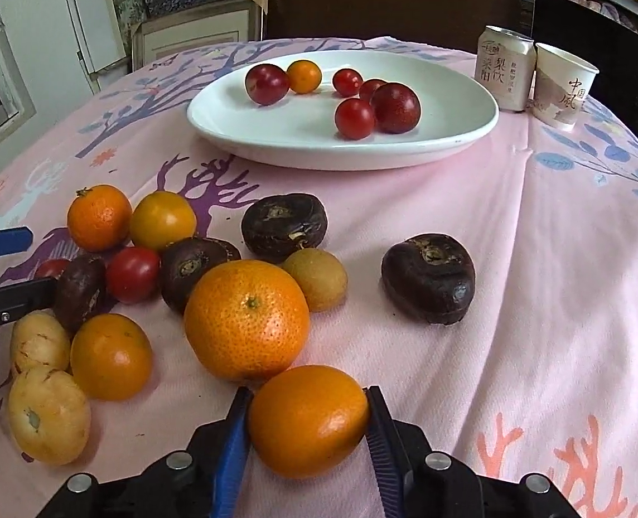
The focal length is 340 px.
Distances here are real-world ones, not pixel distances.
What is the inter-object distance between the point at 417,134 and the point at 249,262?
0.187 metres

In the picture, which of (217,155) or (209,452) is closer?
(209,452)

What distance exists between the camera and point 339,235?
0.183 metres

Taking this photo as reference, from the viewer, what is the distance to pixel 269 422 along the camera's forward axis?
9.2cm

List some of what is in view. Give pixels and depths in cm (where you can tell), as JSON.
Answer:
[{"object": "white plate", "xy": [448, 135]}, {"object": "small orange", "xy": [308, 421], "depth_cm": 8.9}, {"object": "counter", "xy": [558, 293], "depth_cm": 14.5}]

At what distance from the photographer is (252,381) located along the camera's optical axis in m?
0.116

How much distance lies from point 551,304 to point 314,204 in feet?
0.425

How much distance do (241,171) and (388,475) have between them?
0.696 feet

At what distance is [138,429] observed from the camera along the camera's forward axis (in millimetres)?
116

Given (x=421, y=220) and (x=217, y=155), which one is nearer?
(x=421, y=220)

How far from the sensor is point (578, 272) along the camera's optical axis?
152mm

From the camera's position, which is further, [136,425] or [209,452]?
[136,425]

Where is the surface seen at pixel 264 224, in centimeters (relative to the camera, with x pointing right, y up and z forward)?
(-2.6, 1.7, 16.4)

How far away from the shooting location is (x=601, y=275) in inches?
5.83

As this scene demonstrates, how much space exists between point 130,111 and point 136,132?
0.096 m

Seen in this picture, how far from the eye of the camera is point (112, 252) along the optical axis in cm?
19.2

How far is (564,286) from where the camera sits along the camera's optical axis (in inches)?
5.80

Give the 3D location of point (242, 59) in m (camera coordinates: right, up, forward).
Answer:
(-0.115, 0.320, 0.469)
